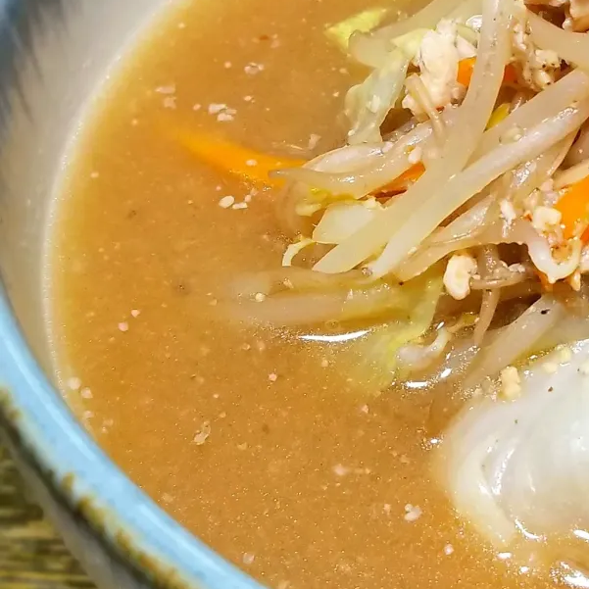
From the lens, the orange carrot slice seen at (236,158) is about 30.2 centimetres away.
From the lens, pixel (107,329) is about 27.7 centimetres away.
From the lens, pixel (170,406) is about 26.7 centimetres away.
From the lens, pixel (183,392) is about 26.9 centimetres away.
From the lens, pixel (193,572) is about 21.1 centimetres away.
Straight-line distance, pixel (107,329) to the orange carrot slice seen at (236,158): 4.2 centimetres.
